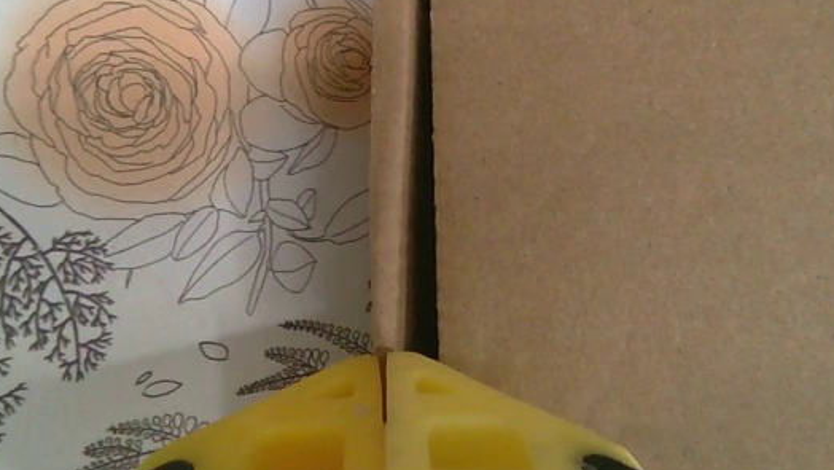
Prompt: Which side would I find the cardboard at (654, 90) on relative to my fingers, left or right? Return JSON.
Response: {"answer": "right"}

